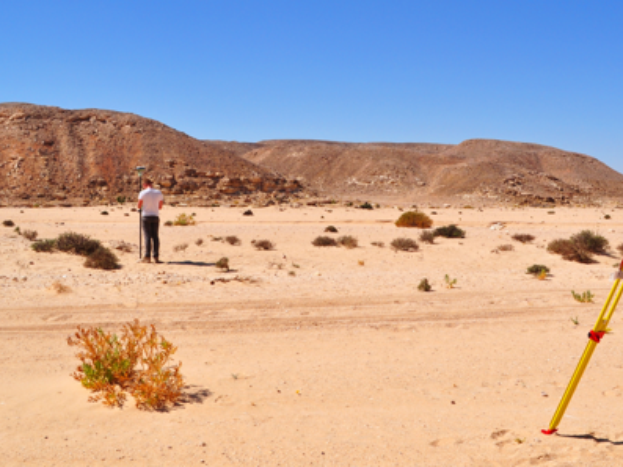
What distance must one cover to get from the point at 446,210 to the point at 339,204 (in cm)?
953

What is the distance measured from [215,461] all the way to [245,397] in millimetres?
1378

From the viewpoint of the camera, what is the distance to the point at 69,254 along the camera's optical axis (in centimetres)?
1483

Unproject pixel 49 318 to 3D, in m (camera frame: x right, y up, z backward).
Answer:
(-3.65, -1.20, -8.94)

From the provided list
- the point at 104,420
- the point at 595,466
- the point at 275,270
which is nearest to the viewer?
the point at 595,466

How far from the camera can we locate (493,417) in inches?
200

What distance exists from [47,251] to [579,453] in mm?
13486

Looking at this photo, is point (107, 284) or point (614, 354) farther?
point (107, 284)

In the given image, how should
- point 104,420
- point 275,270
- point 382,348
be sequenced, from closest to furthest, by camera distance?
point 104,420, point 382,348, point 275,270

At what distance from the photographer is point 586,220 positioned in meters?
34.8

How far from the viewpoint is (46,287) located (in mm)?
10929

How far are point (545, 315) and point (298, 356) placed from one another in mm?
4388

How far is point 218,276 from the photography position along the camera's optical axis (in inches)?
493

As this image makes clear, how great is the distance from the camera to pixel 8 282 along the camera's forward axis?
1134cm

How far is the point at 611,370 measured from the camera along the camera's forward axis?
6.47 metres

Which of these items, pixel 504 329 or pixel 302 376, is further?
pixel 504 329

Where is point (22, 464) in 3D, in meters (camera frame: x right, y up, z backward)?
(-1.93, -1.56, -4.31)

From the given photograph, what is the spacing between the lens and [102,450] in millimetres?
4480

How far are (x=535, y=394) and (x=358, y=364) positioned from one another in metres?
1.93

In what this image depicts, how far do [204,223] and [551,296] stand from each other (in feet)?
67.3

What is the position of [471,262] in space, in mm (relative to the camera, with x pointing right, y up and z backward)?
(4030, -731, -15238)

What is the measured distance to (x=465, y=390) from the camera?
19.4 ft
